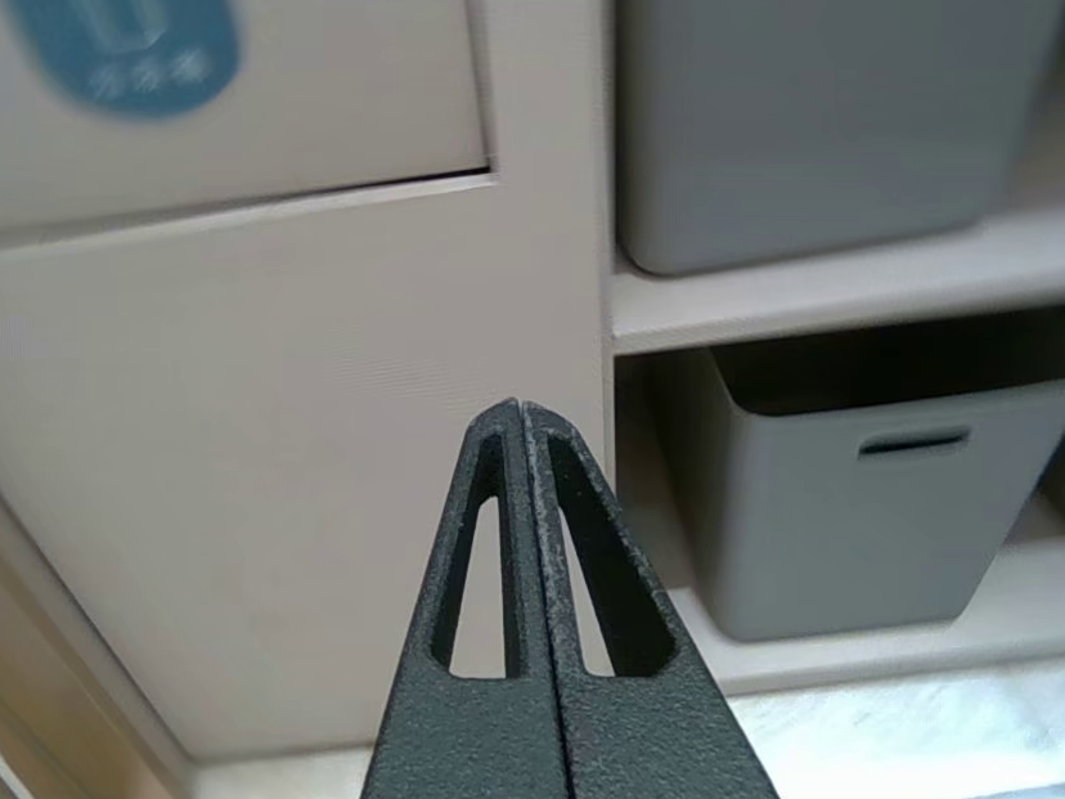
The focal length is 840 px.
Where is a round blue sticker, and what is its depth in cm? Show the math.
Pixel: (135, 49)
Opposite edges: (35, 53), (238, 53)
Apparent size = 238 − 35 = 203 px
True size ≈ 9.2 cm
Depth = focal length × true size / apparent size = 840 × 9.2 / 203 = 38.1 cm
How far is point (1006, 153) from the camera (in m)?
0.499
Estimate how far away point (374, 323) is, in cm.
48.3
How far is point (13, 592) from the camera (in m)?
0.572
